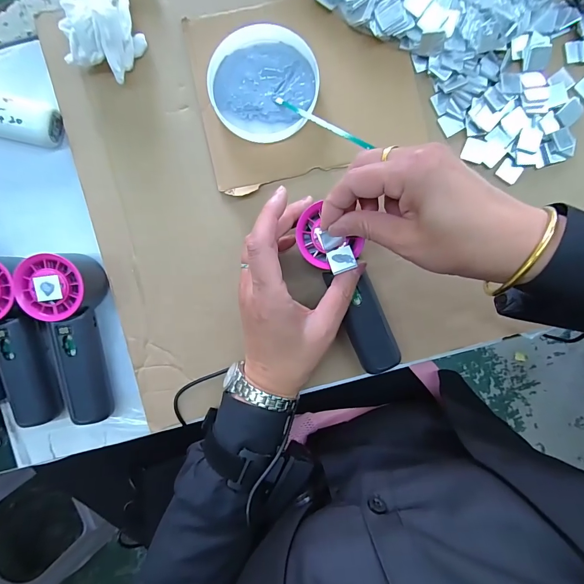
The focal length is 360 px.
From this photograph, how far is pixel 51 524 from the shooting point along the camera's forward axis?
46.81 inches

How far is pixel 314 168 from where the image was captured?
34.3cm

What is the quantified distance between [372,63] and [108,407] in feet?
1.366

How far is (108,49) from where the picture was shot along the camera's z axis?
0.306 m

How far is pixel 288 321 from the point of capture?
0.272 meters

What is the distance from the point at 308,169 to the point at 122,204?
0.602 feet

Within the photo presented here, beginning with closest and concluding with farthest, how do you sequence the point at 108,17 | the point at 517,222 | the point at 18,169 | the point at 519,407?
the point at 517,222, the point at 108,17, the point at 18,169, the point at 519,407

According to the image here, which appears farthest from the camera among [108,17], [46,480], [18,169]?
[46,480]

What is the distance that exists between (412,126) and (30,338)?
1.346 ft

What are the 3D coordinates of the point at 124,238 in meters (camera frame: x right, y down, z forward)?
(-0.163, -0.052, 0.346)

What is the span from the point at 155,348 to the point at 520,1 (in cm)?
45.2

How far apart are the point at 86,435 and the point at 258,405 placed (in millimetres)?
196

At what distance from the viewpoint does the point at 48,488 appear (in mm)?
1200

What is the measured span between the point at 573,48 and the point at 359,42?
0.669ft

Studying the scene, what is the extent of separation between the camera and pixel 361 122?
0.347 m

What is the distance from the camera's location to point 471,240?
0.685 feet

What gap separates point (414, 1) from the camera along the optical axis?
0.315 m

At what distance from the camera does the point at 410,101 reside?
0.344 meters

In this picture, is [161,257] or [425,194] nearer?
[425,194]

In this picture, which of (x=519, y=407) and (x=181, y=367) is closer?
(x=181, y=367)

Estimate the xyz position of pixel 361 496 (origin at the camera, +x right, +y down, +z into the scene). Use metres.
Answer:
(0.044, 0.129, 0.224)

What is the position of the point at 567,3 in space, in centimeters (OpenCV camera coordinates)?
(25.6, -26.8, 33.1)

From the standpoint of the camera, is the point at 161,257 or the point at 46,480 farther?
the point at 46,480
